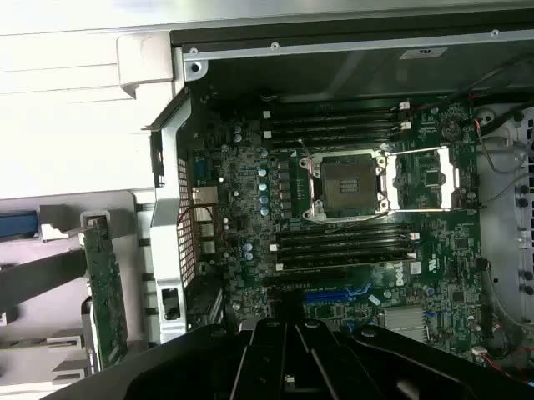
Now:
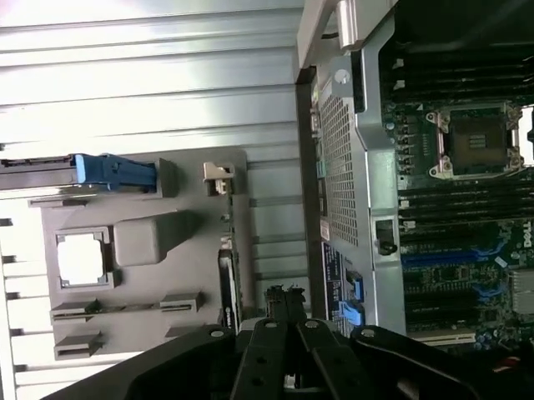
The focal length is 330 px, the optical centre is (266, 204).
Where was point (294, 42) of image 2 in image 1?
hidden
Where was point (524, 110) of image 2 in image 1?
[390, 157]
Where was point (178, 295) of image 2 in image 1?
[68, 330]
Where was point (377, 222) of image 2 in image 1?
[163, 289]
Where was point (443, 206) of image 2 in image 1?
[317, 247]
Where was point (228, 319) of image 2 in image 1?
[91, 360]
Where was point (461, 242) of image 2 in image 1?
[335, 282]
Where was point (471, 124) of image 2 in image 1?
[343, 170]
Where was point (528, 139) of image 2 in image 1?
[393, 185]
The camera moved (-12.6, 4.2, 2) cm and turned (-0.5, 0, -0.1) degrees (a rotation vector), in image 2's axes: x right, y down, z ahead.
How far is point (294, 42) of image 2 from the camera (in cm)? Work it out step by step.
In image 1: hidden, so can't triangulate
Estimated depth ≈ 34.0 cm
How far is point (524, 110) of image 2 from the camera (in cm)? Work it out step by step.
In image 1: (390, 157)
Lens distortion: small
Corrected for the turn = (390, 157) rotated by (0.5, 0, 0.1) degrees = (390, 154)
Disparity in x = 390 − 524 = -134 px
Pixels from centre = 390 − 266 = 124 px
Depth = (focal length × move right − pixels from centre × move ahead) ÷ disparity = (330 × (-12.6) − 124 × 2) ÷ (-134) = (-4158 − 248) ÷ (-134) = -4406 ÷ (-134) = 32.9 cm
